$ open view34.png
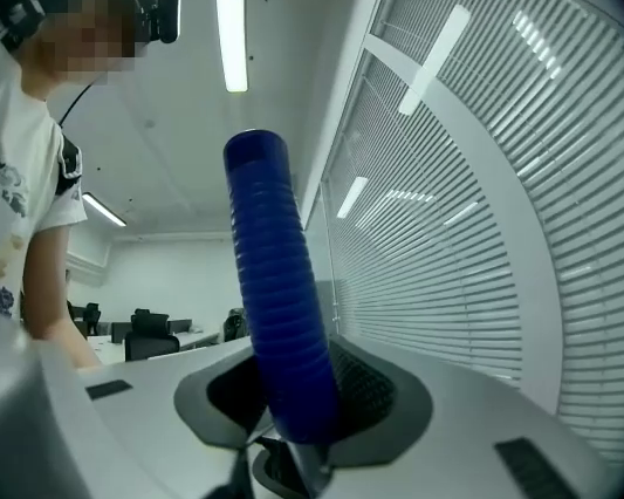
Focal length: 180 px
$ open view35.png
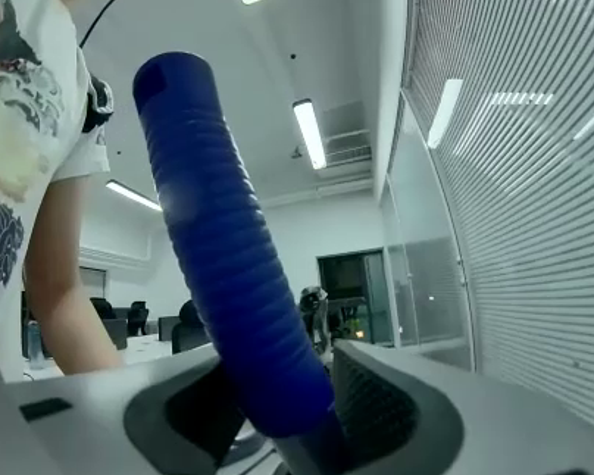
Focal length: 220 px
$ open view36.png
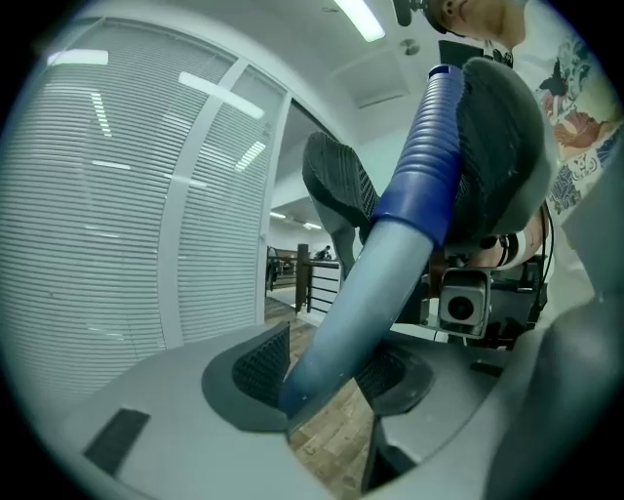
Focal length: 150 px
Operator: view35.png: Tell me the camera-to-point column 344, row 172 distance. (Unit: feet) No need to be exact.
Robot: 12 ft
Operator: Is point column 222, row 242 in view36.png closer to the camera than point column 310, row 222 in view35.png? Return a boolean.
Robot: true
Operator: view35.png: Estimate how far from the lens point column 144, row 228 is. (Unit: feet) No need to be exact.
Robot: 15 ft
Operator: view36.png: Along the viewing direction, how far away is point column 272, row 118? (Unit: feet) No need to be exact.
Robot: 3 ft
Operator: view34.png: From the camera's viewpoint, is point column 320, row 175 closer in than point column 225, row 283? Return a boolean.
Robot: true
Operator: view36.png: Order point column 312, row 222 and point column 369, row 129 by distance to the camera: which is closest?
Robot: point column 369, row 129
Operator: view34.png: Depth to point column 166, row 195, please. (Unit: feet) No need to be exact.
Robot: 10 ft
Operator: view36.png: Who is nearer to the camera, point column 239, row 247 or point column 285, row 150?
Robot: point column 239, row 247
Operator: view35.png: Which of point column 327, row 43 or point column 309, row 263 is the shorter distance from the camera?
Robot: point column 327, row 43
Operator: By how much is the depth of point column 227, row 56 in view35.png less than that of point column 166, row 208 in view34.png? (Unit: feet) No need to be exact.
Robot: 4 ft
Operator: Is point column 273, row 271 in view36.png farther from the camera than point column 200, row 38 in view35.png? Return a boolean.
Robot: true
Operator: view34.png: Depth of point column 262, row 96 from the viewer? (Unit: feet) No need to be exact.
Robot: 6 ft
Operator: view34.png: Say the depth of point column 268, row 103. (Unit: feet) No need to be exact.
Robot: 7 ft
